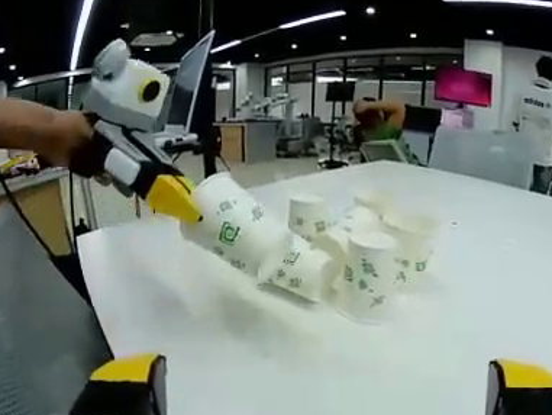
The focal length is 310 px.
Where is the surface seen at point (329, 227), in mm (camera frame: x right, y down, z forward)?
(72, 27, 409)

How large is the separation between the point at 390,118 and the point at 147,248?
187.2 cm

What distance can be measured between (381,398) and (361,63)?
5.953m

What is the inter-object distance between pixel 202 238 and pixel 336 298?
0.176 metres

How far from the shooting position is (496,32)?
338.9 cm

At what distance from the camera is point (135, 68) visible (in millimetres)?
249

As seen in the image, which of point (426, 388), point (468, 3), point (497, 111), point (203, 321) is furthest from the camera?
point (497, 111)

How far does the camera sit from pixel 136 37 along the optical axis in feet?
14.333

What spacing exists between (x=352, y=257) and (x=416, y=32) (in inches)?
224.89

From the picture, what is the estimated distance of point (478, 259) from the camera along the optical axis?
40.1 cm

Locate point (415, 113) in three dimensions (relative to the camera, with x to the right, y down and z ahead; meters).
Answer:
(2.126, -1.489, 4.255)

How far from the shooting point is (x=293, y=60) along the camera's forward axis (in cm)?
545.6

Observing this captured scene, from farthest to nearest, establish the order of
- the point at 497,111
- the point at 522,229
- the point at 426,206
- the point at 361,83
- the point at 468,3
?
the point at 361,83 > the point at 497,111 > the point at 468,3 > the point at 426,206 > the point at 522,229

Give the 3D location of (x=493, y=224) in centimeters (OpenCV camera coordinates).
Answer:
(46.2, 3.4, 53.5)

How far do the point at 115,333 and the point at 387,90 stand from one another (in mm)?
5786

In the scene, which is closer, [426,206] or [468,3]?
[426,206]

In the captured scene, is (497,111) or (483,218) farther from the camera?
(497,111)

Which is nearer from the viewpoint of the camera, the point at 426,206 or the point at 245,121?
the point at 426,206

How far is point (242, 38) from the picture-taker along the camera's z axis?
500.5 centimetres

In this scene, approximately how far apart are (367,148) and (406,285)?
1813 millimetres

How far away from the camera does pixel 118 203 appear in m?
3.190

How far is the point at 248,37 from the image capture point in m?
4.950

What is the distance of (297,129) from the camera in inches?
209.69
